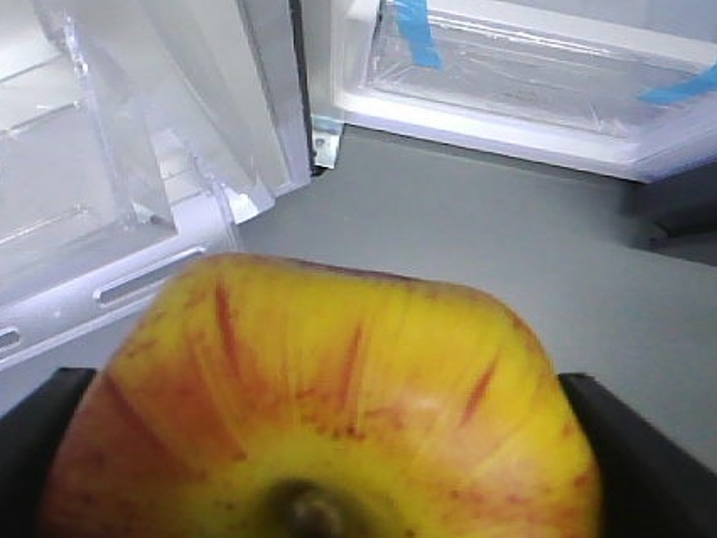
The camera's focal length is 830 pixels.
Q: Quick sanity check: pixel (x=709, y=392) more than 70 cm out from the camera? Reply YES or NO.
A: YES
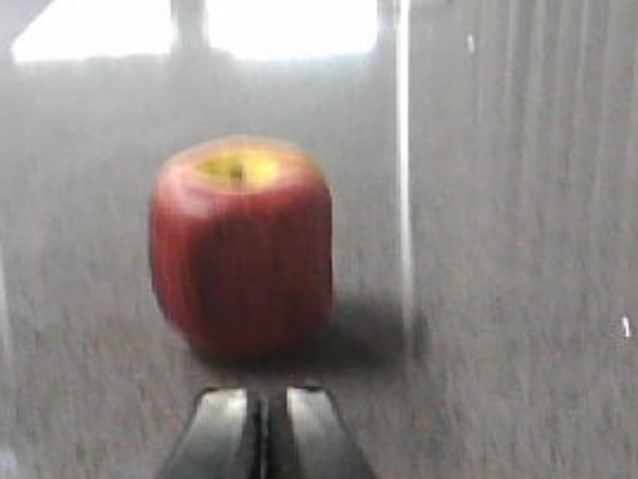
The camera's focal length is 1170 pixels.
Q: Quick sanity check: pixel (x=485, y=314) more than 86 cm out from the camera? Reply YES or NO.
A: NO
